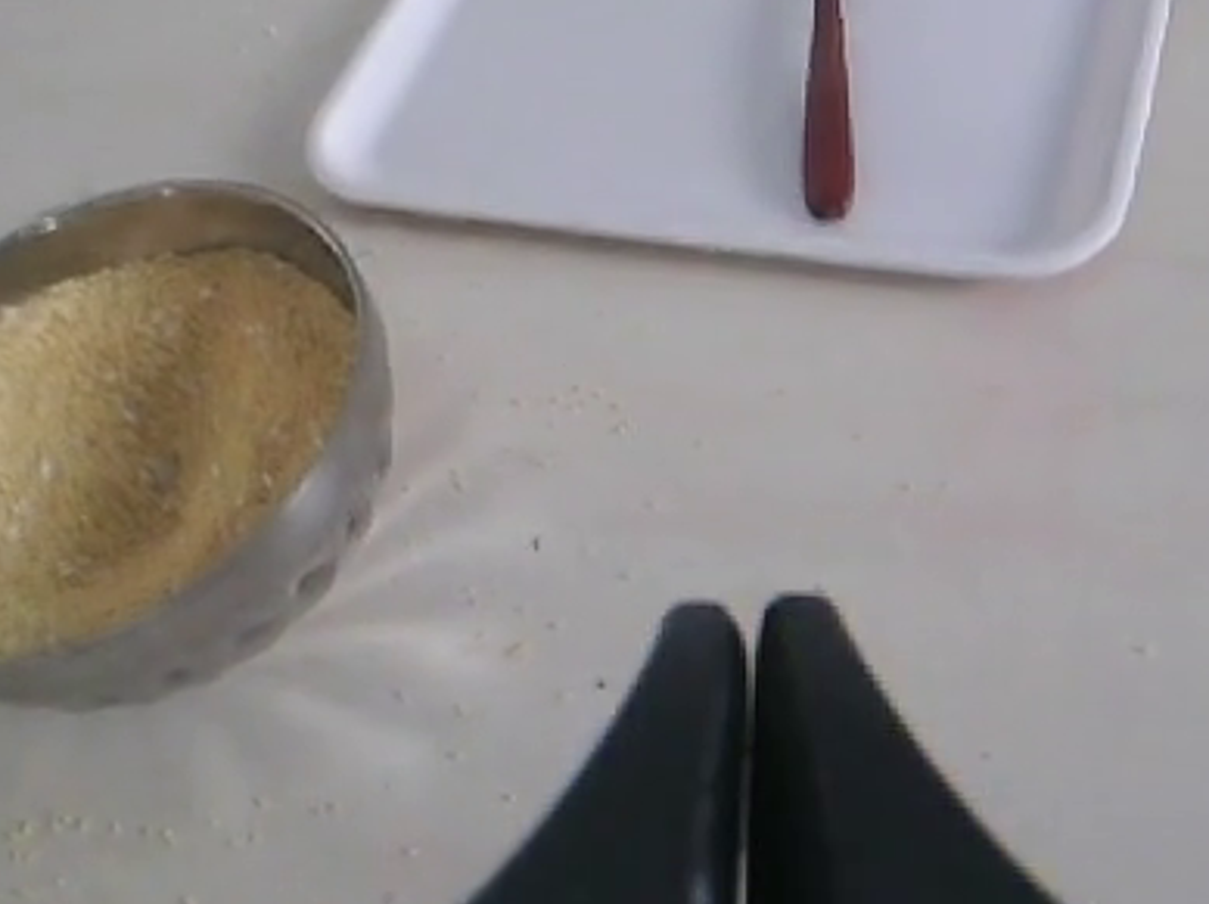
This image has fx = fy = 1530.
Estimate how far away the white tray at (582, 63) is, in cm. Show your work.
Actual size ≈ 26.0 cm
Edges: (375, 30), (1158, 59)
Size in the image = √((1158 - 375)² + (59 - 30)²) = 784 px
Distance = focal length · actual size / size in the image = 1530 · 26.0 / 784 = 50.7 cm
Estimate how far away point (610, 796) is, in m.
0.086
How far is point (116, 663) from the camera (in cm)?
32.9
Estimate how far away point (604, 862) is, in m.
0.080
